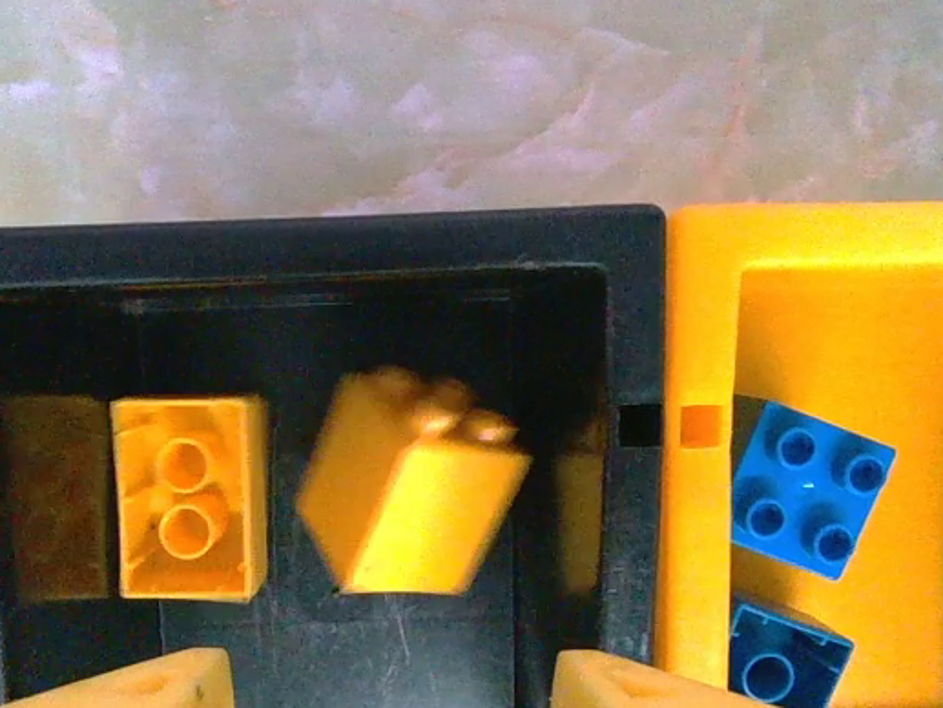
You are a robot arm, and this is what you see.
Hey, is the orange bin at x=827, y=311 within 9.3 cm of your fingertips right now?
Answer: no
